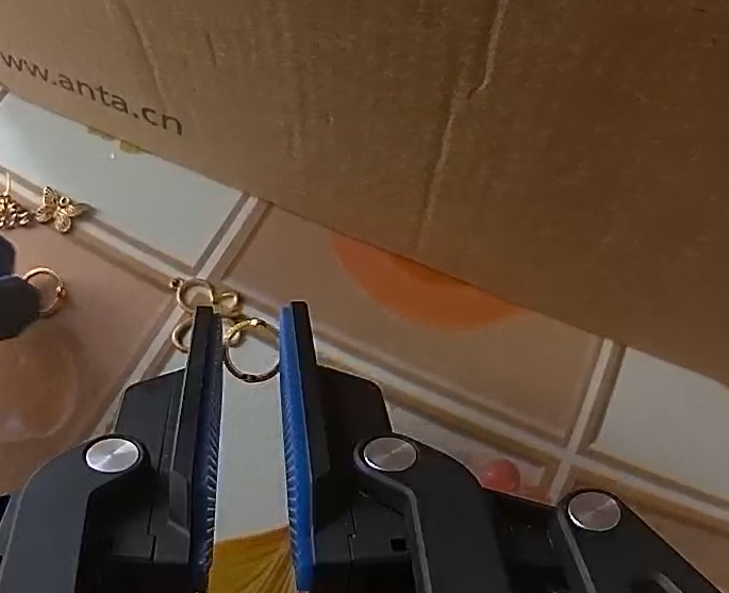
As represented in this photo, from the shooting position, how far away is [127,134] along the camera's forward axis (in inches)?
6.40

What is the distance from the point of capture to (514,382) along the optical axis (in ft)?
0.498

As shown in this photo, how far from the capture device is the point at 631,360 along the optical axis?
155 mm

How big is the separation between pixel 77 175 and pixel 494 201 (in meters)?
0.115

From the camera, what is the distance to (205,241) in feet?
0.533

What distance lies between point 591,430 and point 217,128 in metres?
0.112

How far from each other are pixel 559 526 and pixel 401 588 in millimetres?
20

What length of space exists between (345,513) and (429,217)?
76 millimetres

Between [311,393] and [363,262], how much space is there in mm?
70

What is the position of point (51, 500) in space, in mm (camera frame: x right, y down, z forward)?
(-33, 24, 65)

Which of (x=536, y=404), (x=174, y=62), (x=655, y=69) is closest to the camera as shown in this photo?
(x=655, y=69)

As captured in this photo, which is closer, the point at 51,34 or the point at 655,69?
the point at 655,69

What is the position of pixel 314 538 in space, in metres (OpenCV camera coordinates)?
(-0.005, 0.030, 0.077)

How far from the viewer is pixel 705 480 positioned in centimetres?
14.3

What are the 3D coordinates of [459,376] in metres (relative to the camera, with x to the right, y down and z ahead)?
(0.022, 0.019, 0.152)

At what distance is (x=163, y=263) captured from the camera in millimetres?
159

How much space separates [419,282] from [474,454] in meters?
0.044

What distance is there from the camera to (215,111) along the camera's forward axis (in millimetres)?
136

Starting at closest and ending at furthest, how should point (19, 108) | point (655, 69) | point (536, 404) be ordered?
point (655, 69), point (536, 404), point (19, 108)

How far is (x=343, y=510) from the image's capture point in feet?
0.266

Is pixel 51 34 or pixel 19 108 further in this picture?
pixel 19 108

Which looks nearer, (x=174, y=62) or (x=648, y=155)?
(x=648, y=155)

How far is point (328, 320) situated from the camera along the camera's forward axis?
0.156 metres
